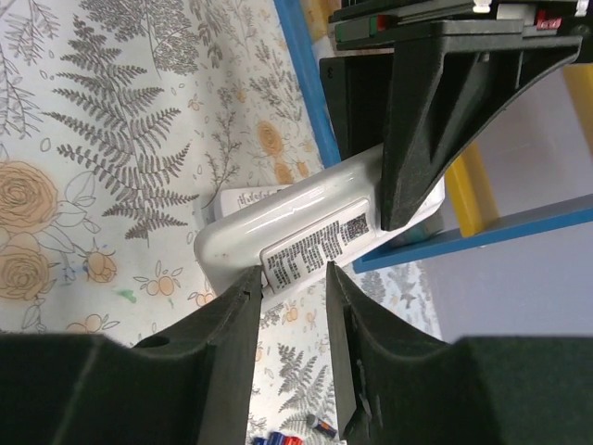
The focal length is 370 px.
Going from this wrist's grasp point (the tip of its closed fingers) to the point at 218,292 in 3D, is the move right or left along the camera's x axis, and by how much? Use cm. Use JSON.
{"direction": "left", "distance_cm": 3.0}

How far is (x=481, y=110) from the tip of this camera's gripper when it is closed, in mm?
112

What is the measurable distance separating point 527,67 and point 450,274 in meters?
0.52

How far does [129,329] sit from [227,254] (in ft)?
0.39

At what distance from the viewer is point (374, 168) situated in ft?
0.54

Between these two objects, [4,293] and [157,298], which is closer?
[4,293]

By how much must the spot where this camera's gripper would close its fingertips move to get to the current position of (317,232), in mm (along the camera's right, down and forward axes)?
(10, -17, 3)

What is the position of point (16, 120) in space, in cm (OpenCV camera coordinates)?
(-15.5, -5.9, 19.9)

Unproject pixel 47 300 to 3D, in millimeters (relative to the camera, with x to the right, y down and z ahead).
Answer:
(-130, 39, 188)

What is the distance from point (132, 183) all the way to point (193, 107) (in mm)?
97

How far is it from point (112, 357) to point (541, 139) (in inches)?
26.76

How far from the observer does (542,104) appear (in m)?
0.56

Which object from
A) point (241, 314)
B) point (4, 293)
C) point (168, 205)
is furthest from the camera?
point (168, 205)

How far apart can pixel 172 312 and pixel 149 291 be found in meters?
0.02

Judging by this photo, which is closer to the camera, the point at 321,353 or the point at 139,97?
the point at 139,97

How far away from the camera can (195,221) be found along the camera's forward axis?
0.905 feet

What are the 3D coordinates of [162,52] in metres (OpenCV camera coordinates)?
(-0.110, -0.142, 0.295)

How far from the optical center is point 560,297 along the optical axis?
537 millimetres

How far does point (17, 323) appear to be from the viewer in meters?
0.17

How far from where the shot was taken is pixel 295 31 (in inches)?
18.28

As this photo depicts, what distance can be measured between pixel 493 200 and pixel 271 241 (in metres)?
0.46

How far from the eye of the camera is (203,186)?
0.29 metres

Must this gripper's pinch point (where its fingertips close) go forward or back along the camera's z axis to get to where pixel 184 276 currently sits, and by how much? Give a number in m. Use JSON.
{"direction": "forward", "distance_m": 0.107}

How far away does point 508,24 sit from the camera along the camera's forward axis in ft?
0.44

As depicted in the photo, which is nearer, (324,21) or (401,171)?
(401,171)

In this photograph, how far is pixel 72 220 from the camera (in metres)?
0.21

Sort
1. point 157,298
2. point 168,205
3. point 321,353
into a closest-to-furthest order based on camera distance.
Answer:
point 157,298
point 168,205
point 321,353
